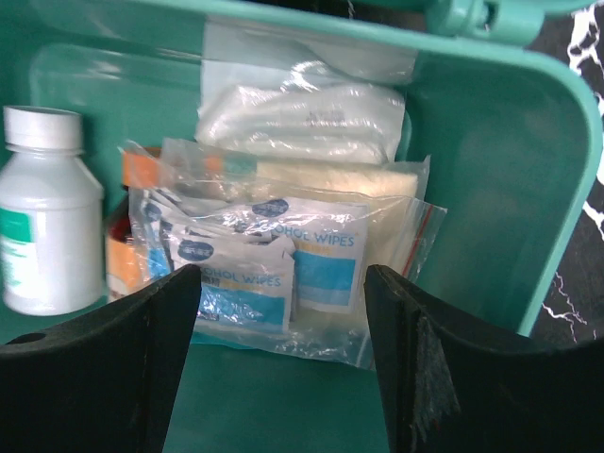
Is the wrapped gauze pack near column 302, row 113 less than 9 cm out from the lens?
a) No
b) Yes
a
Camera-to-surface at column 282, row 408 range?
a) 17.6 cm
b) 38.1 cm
a
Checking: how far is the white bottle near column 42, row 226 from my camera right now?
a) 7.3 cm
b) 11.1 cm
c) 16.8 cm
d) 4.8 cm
c
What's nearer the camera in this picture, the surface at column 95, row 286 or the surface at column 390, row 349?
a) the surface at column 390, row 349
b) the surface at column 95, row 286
a
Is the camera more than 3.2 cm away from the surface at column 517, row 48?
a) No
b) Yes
b
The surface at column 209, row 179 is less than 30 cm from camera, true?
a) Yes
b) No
a
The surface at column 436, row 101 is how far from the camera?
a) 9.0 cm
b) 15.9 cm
b
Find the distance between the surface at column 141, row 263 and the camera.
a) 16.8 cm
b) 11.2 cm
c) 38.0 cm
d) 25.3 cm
a
